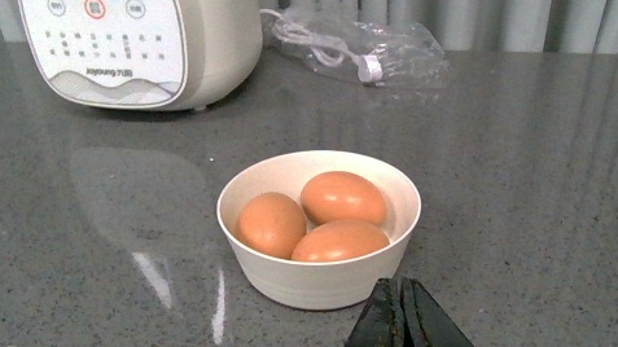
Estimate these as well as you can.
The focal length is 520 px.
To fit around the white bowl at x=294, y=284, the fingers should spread 11.0 cm.
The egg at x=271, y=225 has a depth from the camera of 29.6 cm.
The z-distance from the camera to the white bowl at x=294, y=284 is 27.0 cm.
